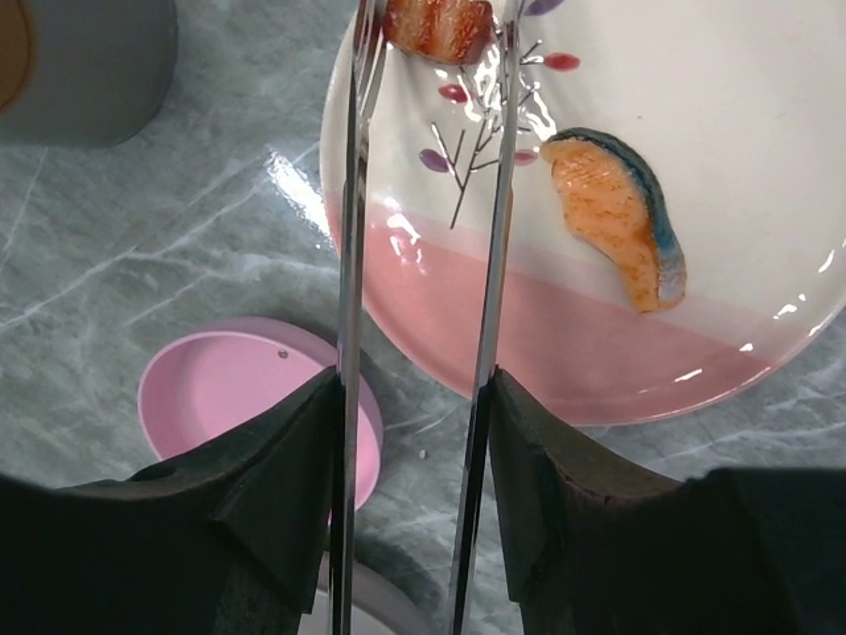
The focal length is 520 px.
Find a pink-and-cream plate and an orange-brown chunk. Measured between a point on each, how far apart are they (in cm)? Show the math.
Pink-and-cream plate: at (595, 357), depth ≈ 21.7 cm
Orange-brown chunk: at (439, 27), depth ≈ 17.8 cm
Difference in the image plane ≈ 13.4 cm
Depth difference = 21.7 - 17.8 = 3.9 cm
Total distance = sqrt(difference in the image plane^2 + depth difference^2) = sqrt(13.4^2 + 3.9^2) = 14.0 cm
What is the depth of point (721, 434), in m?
0.226
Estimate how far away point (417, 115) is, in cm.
20.4
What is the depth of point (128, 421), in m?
0.280
